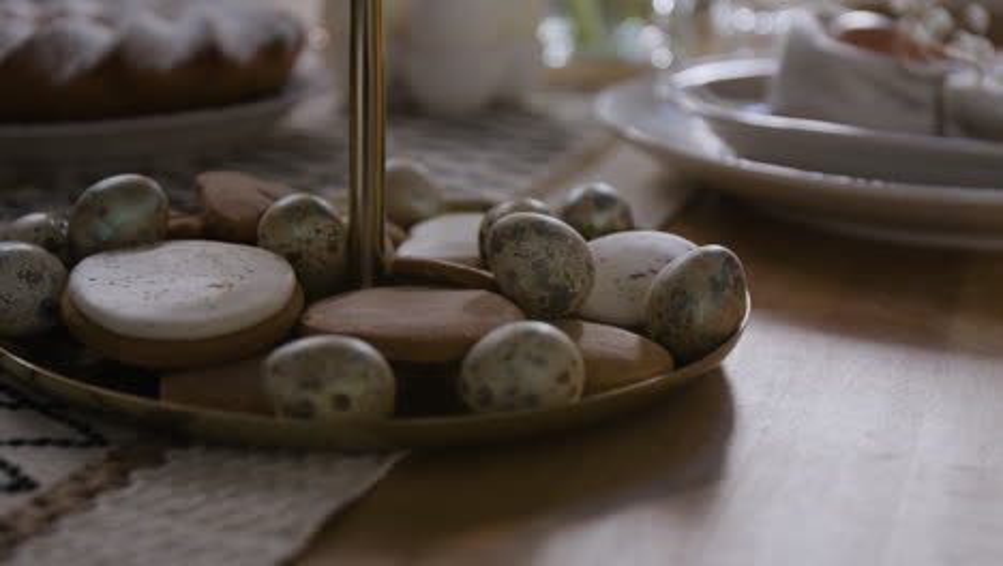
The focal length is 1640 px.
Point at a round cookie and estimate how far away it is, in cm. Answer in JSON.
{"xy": [183, 303], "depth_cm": 42.4}
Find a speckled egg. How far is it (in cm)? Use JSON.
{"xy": [328, 380], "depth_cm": 39.3}
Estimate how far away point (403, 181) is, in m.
0.552
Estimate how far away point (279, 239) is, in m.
0.464
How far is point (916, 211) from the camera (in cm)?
59.3
